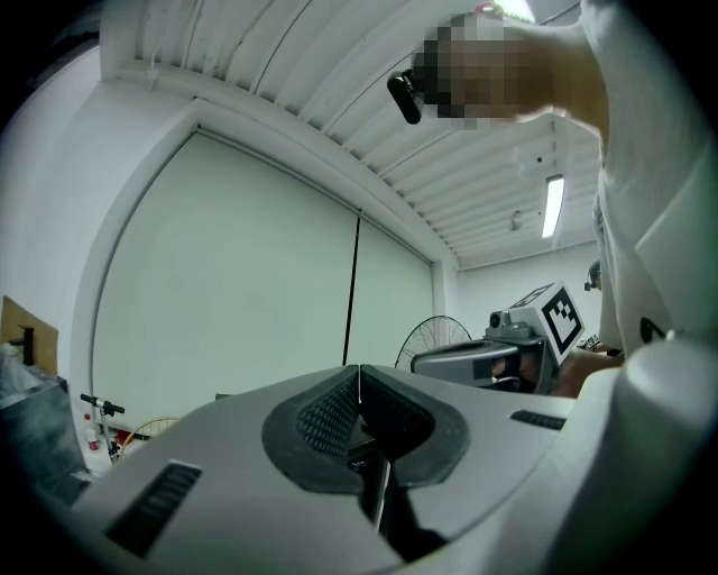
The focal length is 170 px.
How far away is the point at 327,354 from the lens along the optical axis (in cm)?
121.9

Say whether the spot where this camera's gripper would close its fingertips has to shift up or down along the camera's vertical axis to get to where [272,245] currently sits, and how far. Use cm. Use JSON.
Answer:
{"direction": "up", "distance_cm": 34.0}

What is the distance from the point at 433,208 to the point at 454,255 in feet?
4.54

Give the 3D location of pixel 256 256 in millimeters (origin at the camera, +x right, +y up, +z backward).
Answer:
(-656, 199, -965)

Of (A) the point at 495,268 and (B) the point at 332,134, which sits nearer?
(B) the point at 332,134

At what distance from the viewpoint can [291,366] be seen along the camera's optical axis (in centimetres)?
102.3

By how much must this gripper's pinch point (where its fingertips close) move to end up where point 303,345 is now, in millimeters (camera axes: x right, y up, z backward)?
(-400, -342, -996)

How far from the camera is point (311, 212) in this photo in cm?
128.0

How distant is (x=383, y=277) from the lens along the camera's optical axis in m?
1.76

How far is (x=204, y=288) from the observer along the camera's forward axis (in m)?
0.74

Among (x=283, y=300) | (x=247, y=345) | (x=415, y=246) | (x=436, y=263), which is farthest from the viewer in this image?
(x=436, y=263)

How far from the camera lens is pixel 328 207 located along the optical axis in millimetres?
1402

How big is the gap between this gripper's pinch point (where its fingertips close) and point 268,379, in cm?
111.6

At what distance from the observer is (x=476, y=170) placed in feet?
4.21

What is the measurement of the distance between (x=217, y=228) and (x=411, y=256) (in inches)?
82.83

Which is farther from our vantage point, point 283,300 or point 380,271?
point 380,271

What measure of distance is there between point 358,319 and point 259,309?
0.81 m

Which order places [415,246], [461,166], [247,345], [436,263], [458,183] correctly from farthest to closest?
[436,263] → [415,246] → [458,183] → [461,166] → [247,345]

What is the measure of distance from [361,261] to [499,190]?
1772 millimetres

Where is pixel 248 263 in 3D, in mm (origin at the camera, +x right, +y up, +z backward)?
(-688, 153, -929)

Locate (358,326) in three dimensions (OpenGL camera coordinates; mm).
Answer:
(-16, -333, -1456)

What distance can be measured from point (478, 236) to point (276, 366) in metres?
3.02

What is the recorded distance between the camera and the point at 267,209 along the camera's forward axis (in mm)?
1036

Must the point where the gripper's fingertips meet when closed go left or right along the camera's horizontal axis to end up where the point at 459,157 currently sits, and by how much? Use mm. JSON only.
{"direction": "right", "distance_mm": 906}

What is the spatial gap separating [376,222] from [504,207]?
166.8 cm

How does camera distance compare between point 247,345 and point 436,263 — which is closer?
point 247,345

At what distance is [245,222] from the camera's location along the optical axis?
926 millimetres
